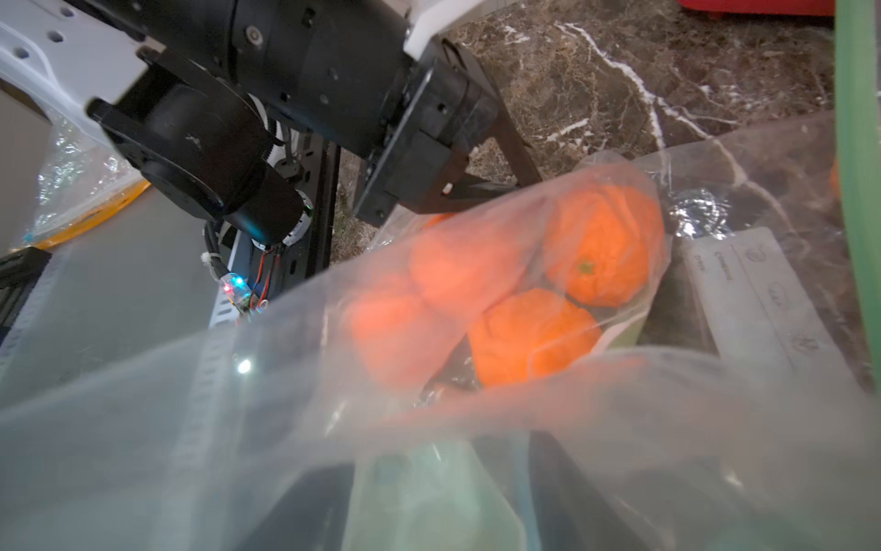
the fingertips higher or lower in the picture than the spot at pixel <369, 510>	higher
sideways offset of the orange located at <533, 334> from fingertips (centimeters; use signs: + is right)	5
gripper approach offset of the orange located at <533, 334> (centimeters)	7
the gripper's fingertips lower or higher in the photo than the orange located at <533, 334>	lower
